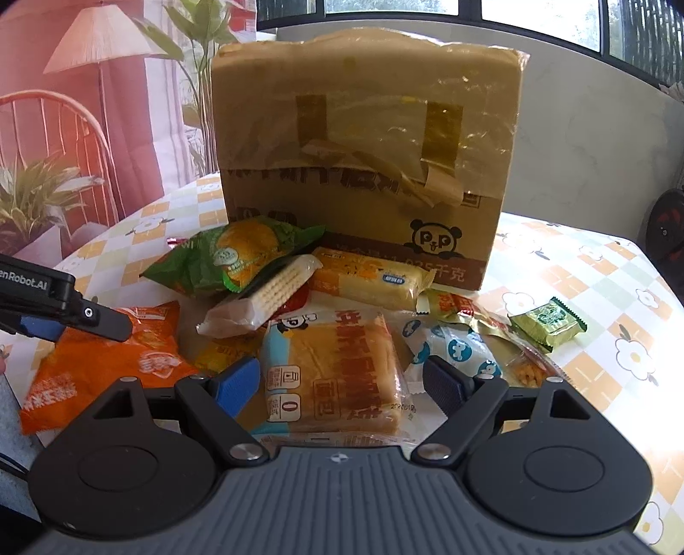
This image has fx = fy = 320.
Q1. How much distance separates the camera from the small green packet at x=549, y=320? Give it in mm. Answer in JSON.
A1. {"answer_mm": 225}

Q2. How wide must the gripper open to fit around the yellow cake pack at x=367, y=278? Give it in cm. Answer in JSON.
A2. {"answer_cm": 4.1}

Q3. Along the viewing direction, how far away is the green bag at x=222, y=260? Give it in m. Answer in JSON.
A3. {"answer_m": 0.217}

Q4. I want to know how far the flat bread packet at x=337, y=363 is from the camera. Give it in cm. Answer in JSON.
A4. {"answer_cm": 17.4}

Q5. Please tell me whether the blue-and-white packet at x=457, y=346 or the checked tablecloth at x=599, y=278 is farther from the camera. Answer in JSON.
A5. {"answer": "checked tablecloth"}

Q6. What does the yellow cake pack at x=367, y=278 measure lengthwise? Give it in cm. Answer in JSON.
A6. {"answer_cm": 9.1}

